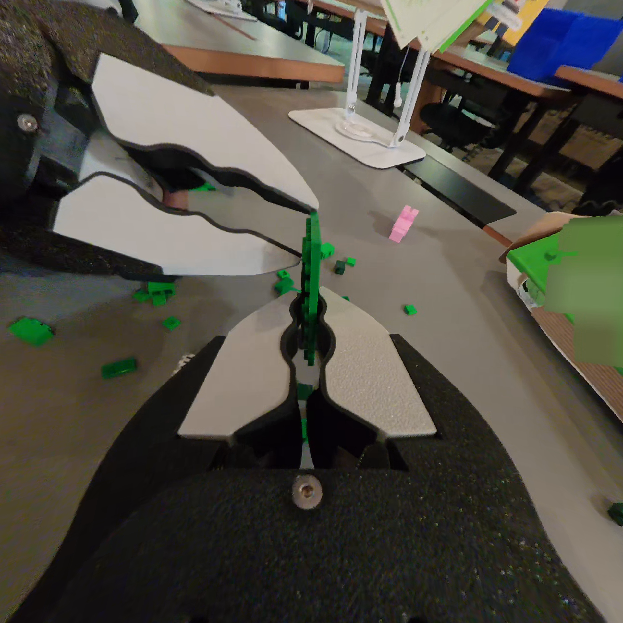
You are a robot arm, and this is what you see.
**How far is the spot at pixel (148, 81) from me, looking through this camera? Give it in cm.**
Around 9.5 cm.

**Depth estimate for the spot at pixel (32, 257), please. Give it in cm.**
Around 9.8 cm.

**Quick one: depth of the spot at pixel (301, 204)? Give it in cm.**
Around 11.0 cm.

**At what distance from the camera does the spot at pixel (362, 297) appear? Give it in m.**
Around 0.229 m.

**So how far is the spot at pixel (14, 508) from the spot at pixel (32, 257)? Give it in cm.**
Around 10.9 cm.

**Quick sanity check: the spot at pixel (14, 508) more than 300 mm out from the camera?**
No.

